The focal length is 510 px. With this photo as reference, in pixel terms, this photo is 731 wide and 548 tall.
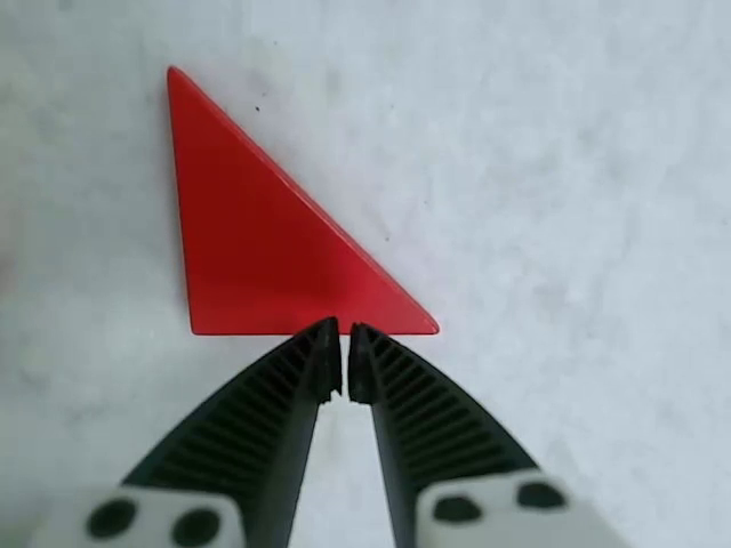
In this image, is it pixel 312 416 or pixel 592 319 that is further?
pixel 592 319

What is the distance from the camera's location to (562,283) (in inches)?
5.65

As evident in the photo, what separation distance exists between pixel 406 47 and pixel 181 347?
103 millimetres

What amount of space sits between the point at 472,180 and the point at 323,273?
47 mm

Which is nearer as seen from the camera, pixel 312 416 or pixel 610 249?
pixel 312 416

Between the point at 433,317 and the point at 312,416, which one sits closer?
the point at 312,416

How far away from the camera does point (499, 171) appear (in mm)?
136

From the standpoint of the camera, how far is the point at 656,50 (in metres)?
0.13

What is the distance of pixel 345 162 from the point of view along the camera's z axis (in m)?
0.14

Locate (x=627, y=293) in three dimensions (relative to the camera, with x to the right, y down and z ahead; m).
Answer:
(0.070, 0.005, 0.144)

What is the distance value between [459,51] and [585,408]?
106 mm

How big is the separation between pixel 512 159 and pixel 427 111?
25 millimetres

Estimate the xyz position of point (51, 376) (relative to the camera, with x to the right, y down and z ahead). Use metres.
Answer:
(-0.097, 0.030, 0.153)

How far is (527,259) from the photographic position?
0.466ft

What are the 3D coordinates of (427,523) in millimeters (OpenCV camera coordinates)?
(7, 34, 70)

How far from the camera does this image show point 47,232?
14.2 centimetres

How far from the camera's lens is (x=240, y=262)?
5.47 inches

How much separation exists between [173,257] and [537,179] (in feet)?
0.33

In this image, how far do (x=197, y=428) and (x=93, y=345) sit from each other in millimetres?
78

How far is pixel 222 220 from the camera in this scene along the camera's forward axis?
136mm

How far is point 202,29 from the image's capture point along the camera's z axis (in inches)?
5.07
